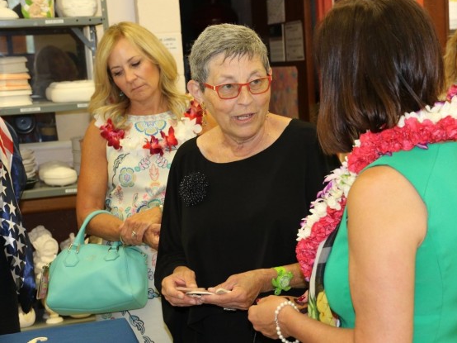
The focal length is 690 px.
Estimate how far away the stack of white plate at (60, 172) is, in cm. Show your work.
Opposite edges: (38, 174), (77, 174)
Real size ≈ 22.2 cm
Size in the image = 77 − 38 = 39 px
Distance = focal length × real size ÷ size in the image = 690 × 22.2 ÷ 39 = 392.8 cm
